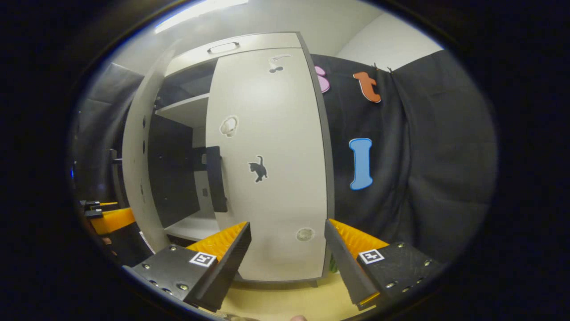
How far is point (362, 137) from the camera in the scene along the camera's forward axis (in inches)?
25.45

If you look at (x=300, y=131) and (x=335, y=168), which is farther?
(x=335, y=168)

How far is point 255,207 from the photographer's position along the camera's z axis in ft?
0.925

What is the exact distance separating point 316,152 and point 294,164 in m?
0.051

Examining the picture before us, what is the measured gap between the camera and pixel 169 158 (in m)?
0.389

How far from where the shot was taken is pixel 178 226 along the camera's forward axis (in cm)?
32.7

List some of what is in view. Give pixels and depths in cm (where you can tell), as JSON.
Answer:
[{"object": "inner shelf", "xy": [185, 109], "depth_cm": 35.0}, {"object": "yellow wooden table", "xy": [276, 303]}]

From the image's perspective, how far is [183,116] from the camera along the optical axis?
0.396 metres

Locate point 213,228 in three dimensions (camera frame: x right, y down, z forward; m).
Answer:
(-0.224, 0.226, 0.361)

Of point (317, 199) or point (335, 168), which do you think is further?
point (335, 168)

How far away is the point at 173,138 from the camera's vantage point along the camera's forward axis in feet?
1.349

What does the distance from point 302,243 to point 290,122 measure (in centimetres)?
31.2

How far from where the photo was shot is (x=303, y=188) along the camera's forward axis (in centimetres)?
28.2

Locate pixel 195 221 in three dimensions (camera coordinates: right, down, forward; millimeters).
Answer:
(-321, 231, 394)

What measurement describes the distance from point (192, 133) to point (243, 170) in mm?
474

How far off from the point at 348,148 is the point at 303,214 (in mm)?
500

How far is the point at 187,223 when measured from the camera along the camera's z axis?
0.367m
